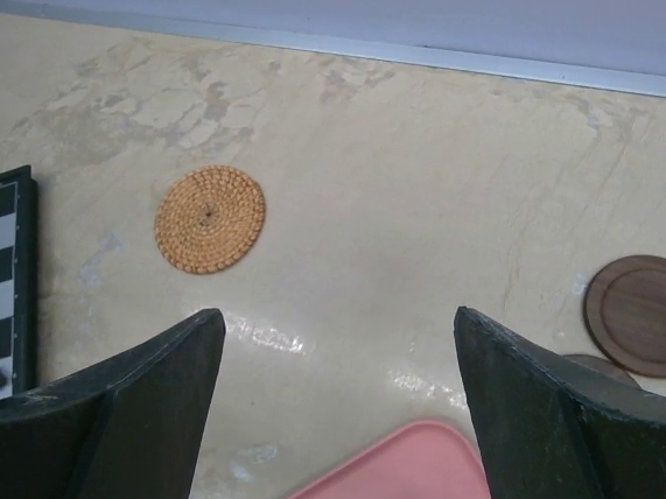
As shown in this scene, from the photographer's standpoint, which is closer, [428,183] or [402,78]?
[428,183]

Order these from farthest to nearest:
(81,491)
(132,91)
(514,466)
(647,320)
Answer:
(132,91) > (647,320) > (514,466) > (81,491)

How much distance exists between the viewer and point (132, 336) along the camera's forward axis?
40.5 centimetres

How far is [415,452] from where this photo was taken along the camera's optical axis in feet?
1.068

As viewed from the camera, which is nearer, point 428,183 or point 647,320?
point 647,320

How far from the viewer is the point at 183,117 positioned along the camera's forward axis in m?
0.477

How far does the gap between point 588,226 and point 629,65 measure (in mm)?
165

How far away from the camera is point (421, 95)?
43.0 centimetres

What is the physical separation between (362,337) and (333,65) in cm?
27.3

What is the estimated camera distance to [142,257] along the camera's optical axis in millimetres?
430

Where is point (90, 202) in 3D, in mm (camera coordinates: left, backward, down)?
(244, -464, -47)

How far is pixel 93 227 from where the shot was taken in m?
0.452

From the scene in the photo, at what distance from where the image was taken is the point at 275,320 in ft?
1.258

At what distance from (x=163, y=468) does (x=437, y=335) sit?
27.9cm

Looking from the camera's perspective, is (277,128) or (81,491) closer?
(81,491)

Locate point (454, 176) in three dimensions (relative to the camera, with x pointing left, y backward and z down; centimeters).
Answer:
(-10.5, -39.6, -6.3)

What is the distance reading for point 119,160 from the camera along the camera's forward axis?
18.70 inches

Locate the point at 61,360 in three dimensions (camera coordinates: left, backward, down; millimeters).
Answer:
(244, -410, 100)

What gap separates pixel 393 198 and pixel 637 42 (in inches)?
9.73

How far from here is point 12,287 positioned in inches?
16.60

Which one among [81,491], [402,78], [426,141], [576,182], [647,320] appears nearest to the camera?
[81,491]

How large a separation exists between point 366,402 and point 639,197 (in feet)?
0.884

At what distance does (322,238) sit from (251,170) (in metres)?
0.102
